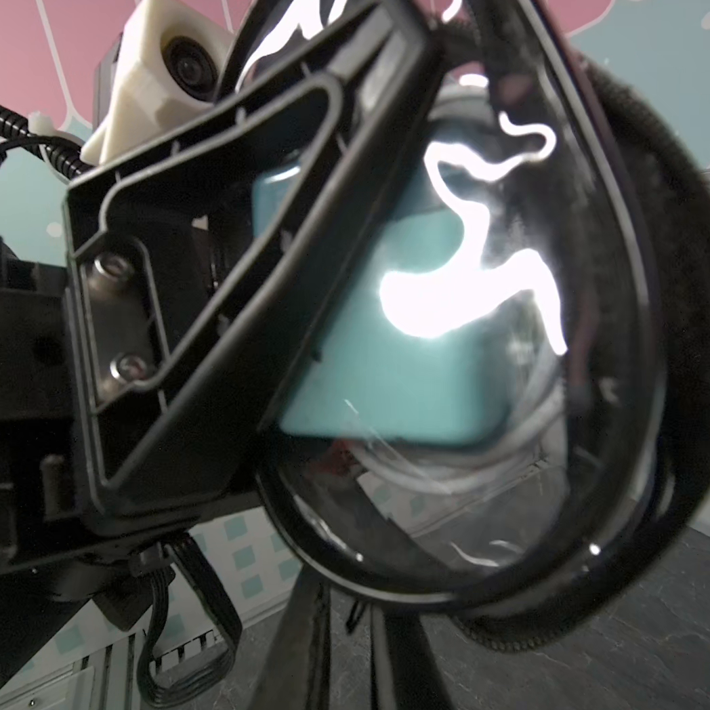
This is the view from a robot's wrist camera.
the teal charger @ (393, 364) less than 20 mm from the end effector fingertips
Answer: No.
